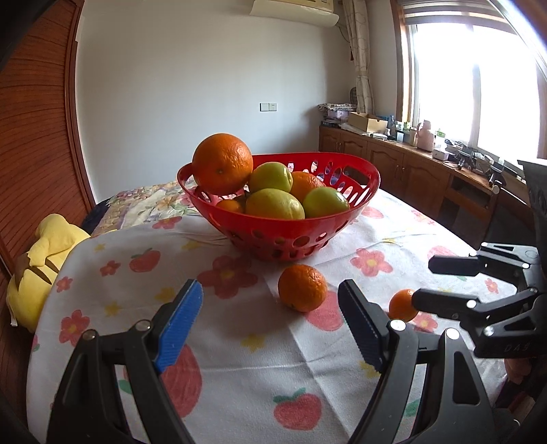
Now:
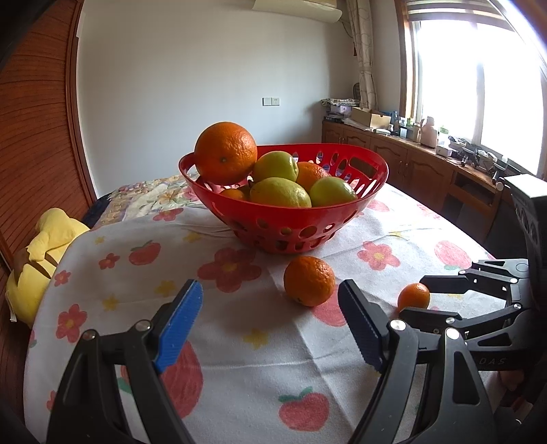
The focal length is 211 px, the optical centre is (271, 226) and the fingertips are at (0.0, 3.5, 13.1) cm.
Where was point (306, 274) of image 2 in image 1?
[299, 281]
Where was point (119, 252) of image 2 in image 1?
[119, 259]
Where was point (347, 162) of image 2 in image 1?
[341, 171]
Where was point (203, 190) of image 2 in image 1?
[201, 202]
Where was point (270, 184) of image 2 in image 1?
[265, 196]
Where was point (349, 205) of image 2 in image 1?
[341, 215]
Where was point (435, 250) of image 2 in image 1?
[428, 255]
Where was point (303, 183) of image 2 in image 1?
[297, 193]
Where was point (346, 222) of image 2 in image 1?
[339, 230]
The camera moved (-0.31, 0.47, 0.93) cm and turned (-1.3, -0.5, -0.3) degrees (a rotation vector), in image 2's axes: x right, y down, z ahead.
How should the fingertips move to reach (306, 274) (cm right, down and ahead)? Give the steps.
Match in image 1: (299, 281)
Lens distortion: small
With the camera's turn undone = (299, 281) rotated by (1.3, 0.5, 0.3) degrees = (300, 276)
Disparity in x = 300 - 306 = -6 px, too small to triangulate
Estimated depth: about 16.1 cm
Right of the camera = (x - centre x) * depth / focal length = (306 - 271) * 16.1 / 211 = 2.7 cm
Down from the camera = (y - centre y) * depth / focal length = (274 - 226) * 16.1 / 211 = 3.7 cm
Offset = (right, down, depth) - fingertips = (2.7, 3.7, 16.1) - (0.0, 3.5, 13.1) = (2.7, 0.2, 3.0) cm
Between the fingers? no
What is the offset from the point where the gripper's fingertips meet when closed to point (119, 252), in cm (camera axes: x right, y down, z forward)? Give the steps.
Match in image 1: (119, 259)
Lens distortion: too large to triangulate
Estimated depth: about 23.8 cm
Right of the camera: about -21.6 cm
Down from the camera: about 3.7 cm
Offset = (right, down, depth) - fingertips = (-21.6, 3.7, 23.8) - (0.0, 3.5, 13.1) = (-21.6, 0.2, 10.7) cm
Between the fingers? no
